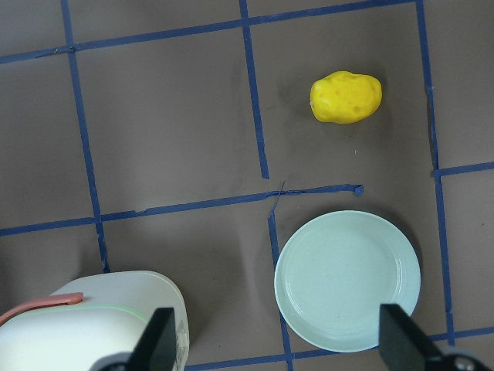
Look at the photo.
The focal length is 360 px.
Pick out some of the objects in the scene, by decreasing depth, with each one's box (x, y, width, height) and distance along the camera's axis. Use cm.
- light green plate: [275, 210, 146, 142]; 50.4 cm
- yellow bell pepper: [310, 71, 72, 53]; 44.6 cm

